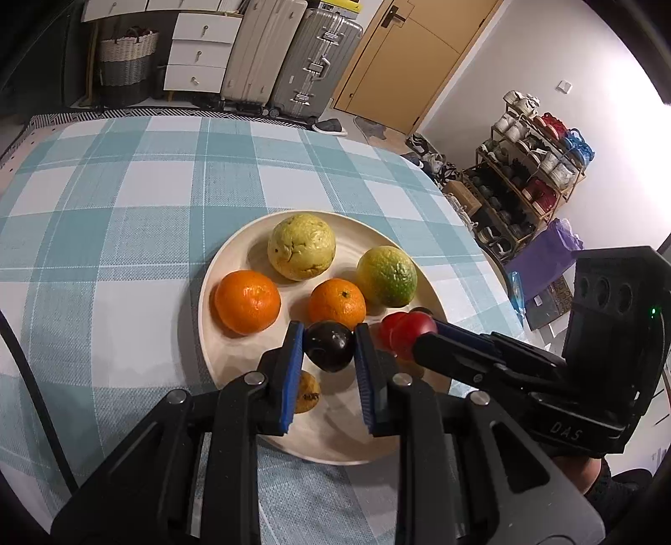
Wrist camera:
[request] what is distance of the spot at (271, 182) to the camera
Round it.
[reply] 27 cm.
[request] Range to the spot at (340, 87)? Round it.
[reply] 173 cm.
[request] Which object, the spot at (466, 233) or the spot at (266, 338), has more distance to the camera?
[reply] The spot at (466, 233).
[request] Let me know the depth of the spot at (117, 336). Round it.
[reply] 12 cm.
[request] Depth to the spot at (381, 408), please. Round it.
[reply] 7 cm.
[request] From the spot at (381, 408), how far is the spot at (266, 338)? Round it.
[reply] 11 cm.
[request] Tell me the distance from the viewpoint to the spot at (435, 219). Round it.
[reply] 37 cm.
